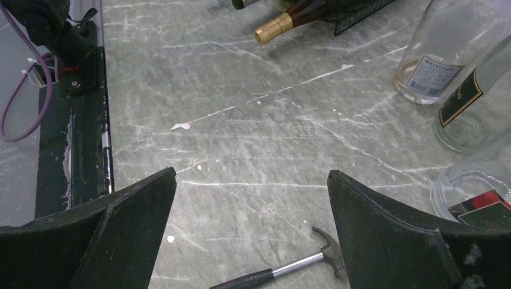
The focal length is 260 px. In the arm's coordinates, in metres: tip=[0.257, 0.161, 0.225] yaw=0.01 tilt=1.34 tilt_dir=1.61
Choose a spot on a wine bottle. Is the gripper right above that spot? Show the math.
Wine bottle: pixel (472, 120)
Going straight down, the gripper lands at: (274, 232)
Gap right in the picture ≈ 0.241 m
Gap up in the picture ≈ 0.113 m
Picture right, in the arm's axes = (cos(yaw), sin(yaw)) = (cos(0.01), sin(0.01)) = (1.000, 0.010)
Picture up, in the arm's axes = (-sin(yaw), cos(yaw)) = (-0.010, 1.000)
Move = gap right · picture right + gap up · picture up = 0.241 · (1.000, 0.010) + 0.113 · (-0.010, 1.000) = (0.240, 0.115) m
Target = tip + move = (0.257, 0.161) + (0.240, 0.115) = (0.497, 0.276) m
Length of the move = √(0.240² + 0.115²) = 0.266 m
Lined up (within 0.02 m)? 0.266 ≥ 0.02, so no
